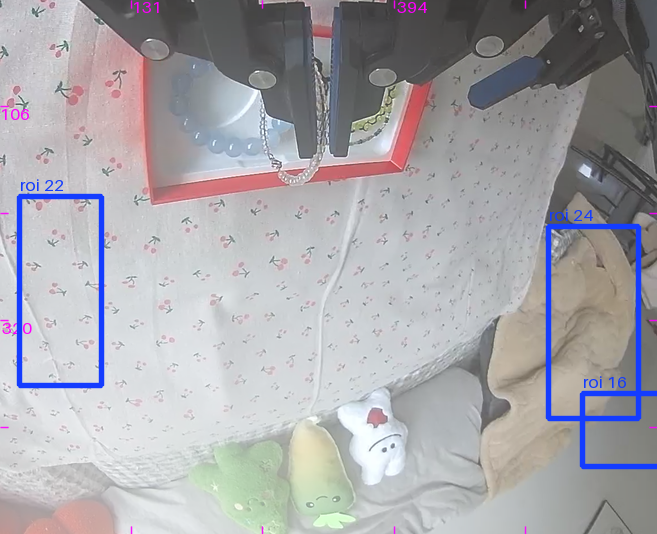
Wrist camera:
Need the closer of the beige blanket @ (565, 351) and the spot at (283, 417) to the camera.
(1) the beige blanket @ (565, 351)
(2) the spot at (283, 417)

2

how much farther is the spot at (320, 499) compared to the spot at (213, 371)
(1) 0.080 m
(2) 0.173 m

2

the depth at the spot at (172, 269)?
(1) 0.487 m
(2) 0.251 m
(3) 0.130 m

2

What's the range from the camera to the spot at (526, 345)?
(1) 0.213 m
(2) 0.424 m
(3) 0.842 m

3

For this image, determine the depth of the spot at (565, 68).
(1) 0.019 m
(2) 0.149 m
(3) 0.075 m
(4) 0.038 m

2

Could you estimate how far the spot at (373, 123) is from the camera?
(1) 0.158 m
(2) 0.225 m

2

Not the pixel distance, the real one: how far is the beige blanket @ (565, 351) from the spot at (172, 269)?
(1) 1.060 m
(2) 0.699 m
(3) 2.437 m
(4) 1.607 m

1

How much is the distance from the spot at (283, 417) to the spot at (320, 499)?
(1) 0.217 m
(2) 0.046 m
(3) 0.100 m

1

